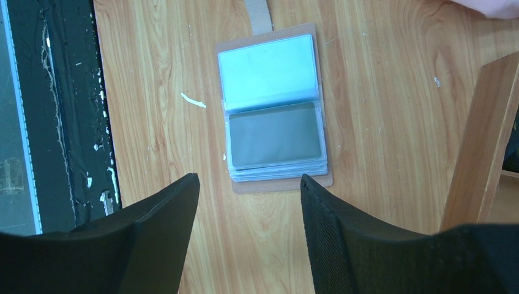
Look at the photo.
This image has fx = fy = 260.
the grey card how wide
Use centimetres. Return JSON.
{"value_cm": 5.4}
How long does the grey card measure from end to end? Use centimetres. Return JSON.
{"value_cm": 8.8}
